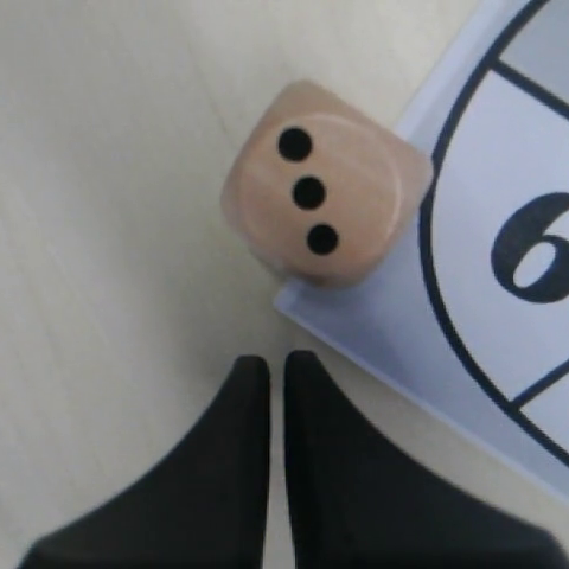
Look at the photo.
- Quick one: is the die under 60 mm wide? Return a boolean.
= True
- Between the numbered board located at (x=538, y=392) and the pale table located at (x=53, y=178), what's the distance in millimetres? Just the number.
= 117
